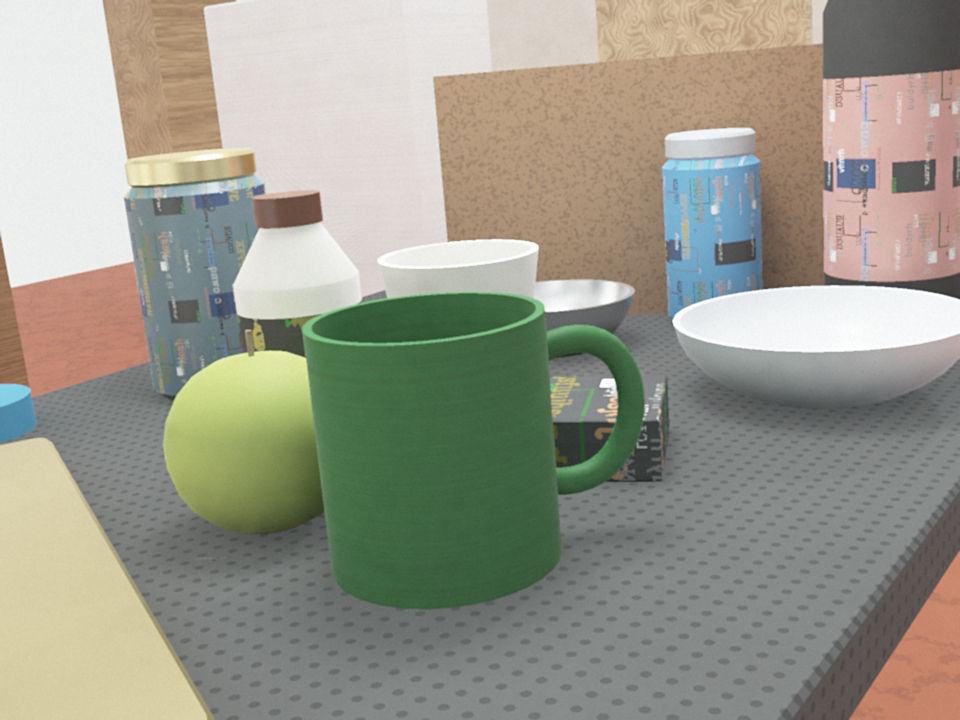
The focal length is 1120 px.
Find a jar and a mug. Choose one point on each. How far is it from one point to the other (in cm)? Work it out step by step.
Jar: pixel (711, 216), depth ≈ 68.9 cm
Mug: pixel (450, 443), depth ≈ 35.4 cm
Difference in the image plane ≈ 19.0 cm
Depth difference = 68.9 - 35.4 = 33.5 cm
Distance = sqrt(difference in the image plane^2 + depth difference^2) = sqrt(19.0^2 + 33.5^2) = 38.5 cm
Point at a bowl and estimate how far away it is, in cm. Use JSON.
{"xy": [823, 330], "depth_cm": 61.6}
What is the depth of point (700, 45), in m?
2.240
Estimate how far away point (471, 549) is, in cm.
36.3
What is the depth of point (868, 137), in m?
0.604
